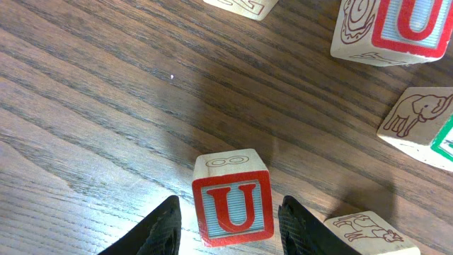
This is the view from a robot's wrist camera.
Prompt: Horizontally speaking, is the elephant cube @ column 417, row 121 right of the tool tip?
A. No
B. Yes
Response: B

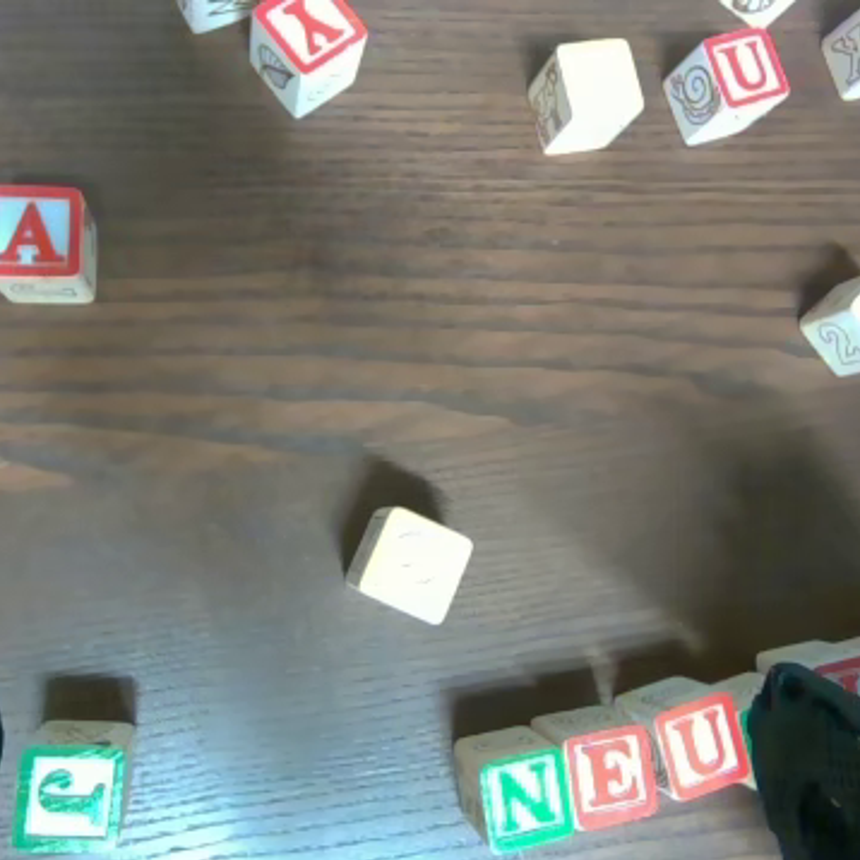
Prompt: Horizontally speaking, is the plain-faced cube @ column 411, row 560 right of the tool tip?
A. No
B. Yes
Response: B

